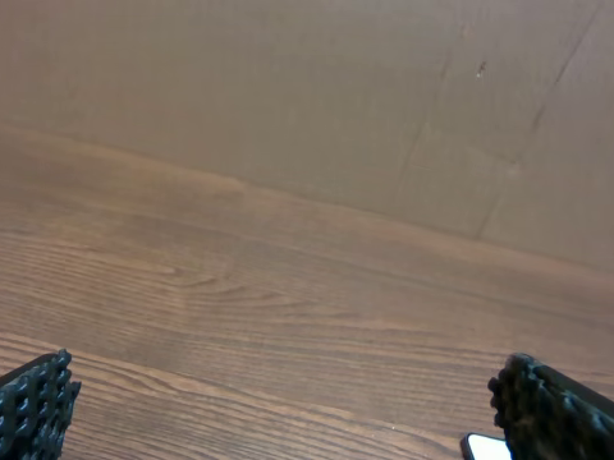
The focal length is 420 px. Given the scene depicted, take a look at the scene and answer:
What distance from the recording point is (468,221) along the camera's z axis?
2.126 ft

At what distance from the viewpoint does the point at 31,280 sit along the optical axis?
0.328m

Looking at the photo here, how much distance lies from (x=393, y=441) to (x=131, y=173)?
0.449 metres

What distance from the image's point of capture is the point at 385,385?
0.341 meters

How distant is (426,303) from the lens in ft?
1.521

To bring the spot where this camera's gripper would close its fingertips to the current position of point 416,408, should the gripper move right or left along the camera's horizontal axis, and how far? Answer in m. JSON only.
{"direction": "right", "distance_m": 0.093}

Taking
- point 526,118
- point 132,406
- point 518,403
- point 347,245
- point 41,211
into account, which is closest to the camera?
point 518,403

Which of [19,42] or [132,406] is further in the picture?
[19,42]

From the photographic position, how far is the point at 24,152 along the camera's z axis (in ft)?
1.688

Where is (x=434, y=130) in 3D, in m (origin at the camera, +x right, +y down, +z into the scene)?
(0.174, -0.137, 0.589)

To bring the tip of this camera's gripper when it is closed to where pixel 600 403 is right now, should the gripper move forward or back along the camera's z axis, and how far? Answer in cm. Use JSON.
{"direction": "back", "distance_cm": 2.0}

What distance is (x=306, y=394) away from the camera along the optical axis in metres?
0.310

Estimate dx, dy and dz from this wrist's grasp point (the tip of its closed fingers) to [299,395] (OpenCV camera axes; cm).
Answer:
(0.4, 8.9, 21.2)

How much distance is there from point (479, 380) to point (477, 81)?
0.381 metres

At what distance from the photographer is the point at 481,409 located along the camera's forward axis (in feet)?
1.141

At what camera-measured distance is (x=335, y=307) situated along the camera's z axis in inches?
16.21

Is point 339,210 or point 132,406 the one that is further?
point 339,210

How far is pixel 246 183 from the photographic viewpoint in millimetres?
612

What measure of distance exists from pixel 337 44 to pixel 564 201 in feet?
1.312

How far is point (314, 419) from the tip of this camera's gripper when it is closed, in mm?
223

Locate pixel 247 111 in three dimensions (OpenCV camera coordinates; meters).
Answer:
(-0.084, -0.165, 0.576)

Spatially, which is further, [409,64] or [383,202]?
[383,202]

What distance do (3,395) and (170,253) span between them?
0.359 metres

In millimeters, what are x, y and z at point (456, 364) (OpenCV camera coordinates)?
(134, 122, 388)

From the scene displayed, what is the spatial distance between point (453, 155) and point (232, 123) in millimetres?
315

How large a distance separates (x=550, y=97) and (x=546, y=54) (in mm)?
56

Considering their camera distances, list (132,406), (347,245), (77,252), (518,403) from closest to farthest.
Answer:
(518,403) → (132,406) → (77,252) → (347,245)
